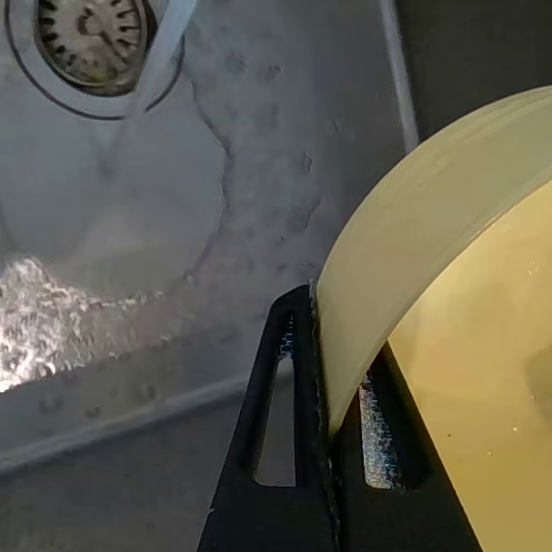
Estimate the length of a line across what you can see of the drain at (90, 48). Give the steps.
Physical size ≈ 7.3 cm
Edges: (38, 48), (147, 48)
Apparent size = 147 - 38 = 109 px
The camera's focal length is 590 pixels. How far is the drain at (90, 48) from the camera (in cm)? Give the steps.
Distance from the camera = focal length * physical size / apparent size = 590 * 7.3 / 109 = 39.5 cm
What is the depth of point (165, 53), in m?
0.419
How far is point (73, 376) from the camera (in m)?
0.406
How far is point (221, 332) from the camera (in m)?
0.443
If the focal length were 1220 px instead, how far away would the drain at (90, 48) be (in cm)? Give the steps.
Distance from the camera = focal length * physical size / apparent size = 1220 * 7.3 / 109 = 81.7 cm
